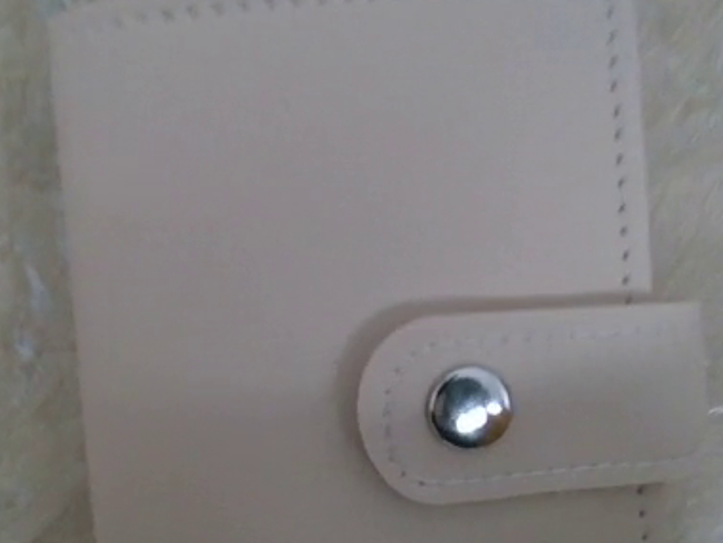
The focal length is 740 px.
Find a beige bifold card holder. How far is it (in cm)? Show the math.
Location: (390, 391)
Edges: (84, 414), (703, 357)
Size in pixels = √((703 - 84)² + (414 - 357)²) = 622 px
True size ≈ 7.9 cm
Distance = focal length · true size / size in pixels = 740 · 7.9 / 622 = 9.4 cm
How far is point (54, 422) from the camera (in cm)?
11.5
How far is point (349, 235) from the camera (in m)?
0.09
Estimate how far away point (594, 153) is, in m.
0.09
